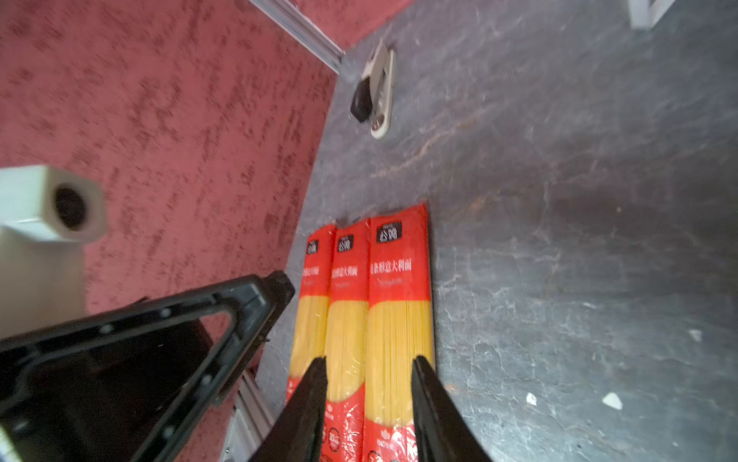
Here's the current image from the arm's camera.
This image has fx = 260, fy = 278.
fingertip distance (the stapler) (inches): 15.3
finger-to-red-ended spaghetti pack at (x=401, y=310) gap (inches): 7.5
